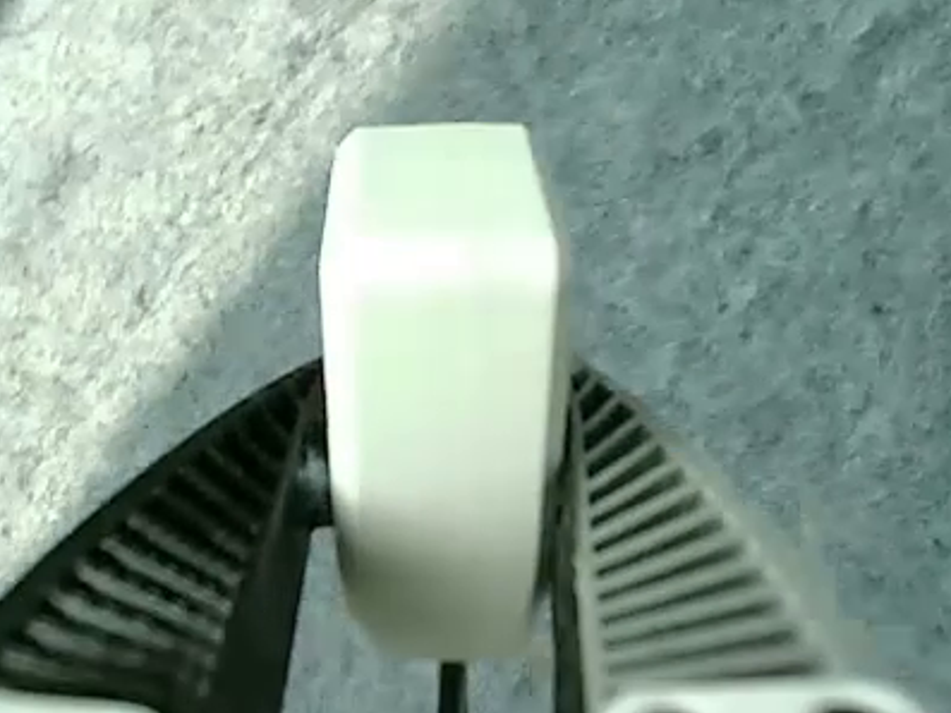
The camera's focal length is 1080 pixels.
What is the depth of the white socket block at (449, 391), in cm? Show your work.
Physical span ≈ 2.3 cm
Opposite edges: (327, 397), (567, 387)
Span in the image = √((567 - 327)² + (397 - 387)²) = 240 px
Depth = focal length × physical span / span in the image = 1080 × 2.3 / 240 = 10.3 cm
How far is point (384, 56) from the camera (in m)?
0.237
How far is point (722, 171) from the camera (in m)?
0.234
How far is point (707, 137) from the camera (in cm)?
23.2
